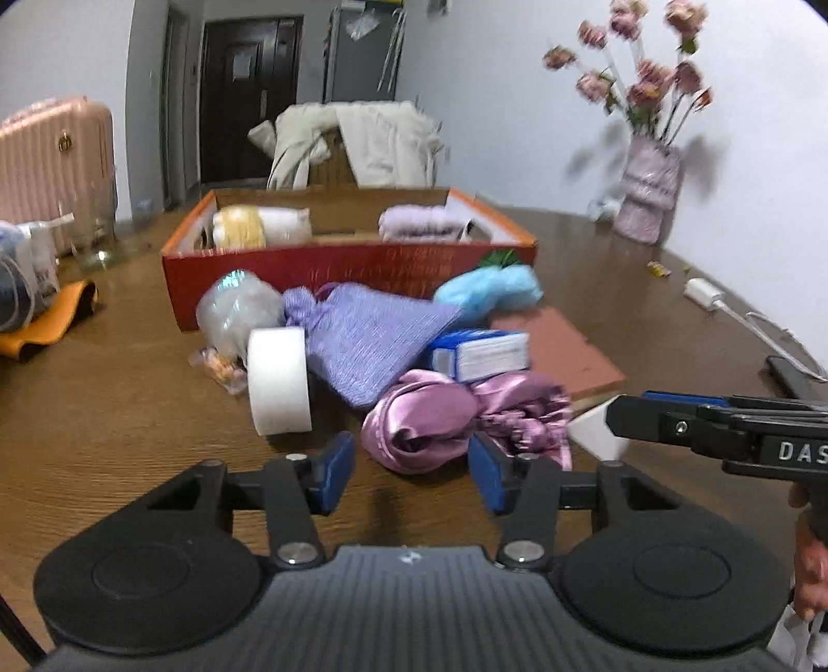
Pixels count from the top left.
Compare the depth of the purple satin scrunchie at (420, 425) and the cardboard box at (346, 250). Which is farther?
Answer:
The cardboard box, I'd say.
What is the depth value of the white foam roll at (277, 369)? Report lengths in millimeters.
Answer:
Estimated at 184 mm.
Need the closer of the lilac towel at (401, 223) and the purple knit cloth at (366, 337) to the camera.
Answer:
The nearer one is the purple knit cloth.
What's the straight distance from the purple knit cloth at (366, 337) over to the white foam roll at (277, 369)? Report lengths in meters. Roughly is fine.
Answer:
Approximately 0.06 m.
